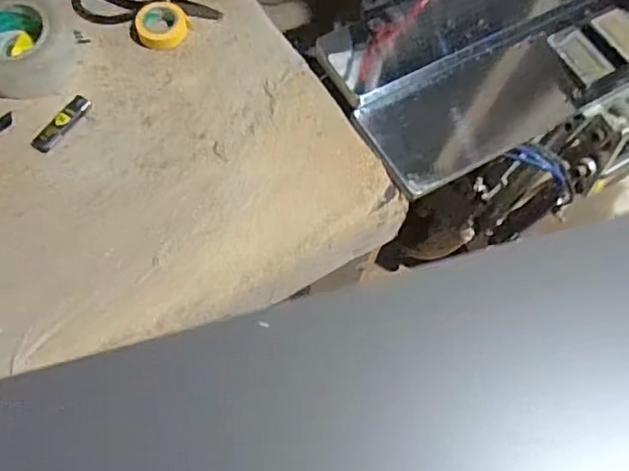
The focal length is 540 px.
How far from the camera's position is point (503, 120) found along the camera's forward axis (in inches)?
50.63

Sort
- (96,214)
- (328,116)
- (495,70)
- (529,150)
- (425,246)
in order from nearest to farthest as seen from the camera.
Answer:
1. (96,214)
2. (328,116)
3. (529,150)
4. (495,70)
5. (425,246)

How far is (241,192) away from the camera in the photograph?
63.3cm

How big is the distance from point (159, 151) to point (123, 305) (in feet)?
0.63

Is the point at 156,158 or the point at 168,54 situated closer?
the point at 156,158

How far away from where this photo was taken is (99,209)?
60.7 centimetres

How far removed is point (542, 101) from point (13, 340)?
1174 millimetres

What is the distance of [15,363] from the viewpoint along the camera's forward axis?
51.7 centimetres

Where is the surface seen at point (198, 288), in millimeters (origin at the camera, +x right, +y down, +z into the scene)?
(-128, 60, 581)

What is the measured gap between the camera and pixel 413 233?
1443 mm

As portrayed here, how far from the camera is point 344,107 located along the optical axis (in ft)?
2.31

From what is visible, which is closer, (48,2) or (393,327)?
(48,2)

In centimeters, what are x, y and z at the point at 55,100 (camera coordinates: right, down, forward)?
(-31.7, -16.1, 66.4)

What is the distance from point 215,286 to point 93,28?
1.274 feet

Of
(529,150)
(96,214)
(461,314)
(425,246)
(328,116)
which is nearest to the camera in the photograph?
(96,214)

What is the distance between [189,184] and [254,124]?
4.39 inches

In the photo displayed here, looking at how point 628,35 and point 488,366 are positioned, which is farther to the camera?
point 488,366

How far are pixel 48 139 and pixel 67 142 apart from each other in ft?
0.07

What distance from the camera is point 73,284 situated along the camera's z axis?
566 millimetres

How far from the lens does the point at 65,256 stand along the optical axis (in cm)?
57.9

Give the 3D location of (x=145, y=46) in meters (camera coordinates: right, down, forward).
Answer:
(-0.217, -0.234, 0.713)

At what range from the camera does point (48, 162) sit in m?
0.63

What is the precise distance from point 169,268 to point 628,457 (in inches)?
41.22
